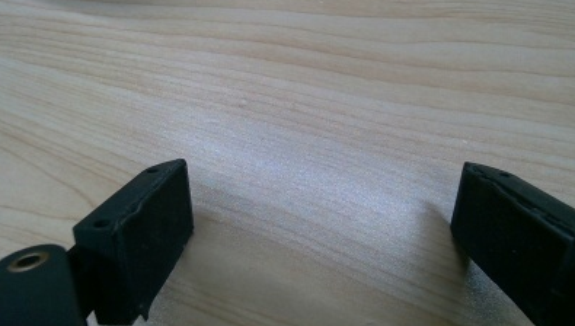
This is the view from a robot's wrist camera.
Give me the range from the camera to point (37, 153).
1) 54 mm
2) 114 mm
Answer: 2) 114 mm
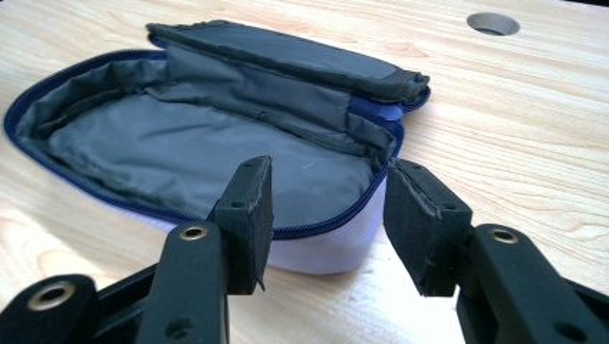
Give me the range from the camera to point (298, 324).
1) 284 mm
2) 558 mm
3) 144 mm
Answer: 3) 144 mm
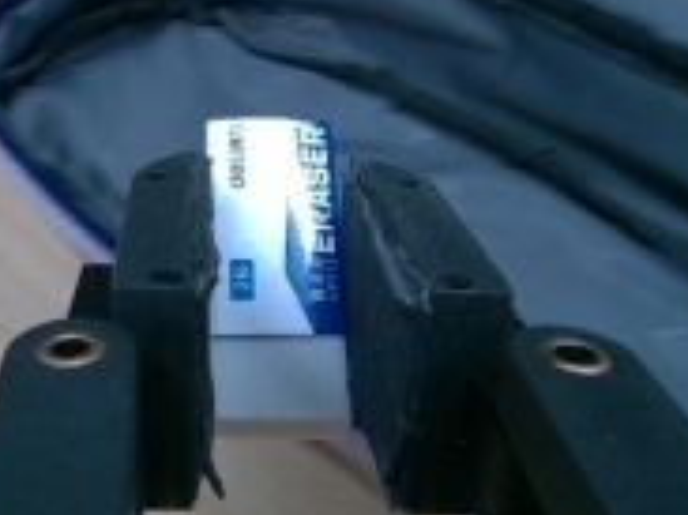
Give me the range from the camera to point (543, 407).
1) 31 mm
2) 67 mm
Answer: 2) 67 mm
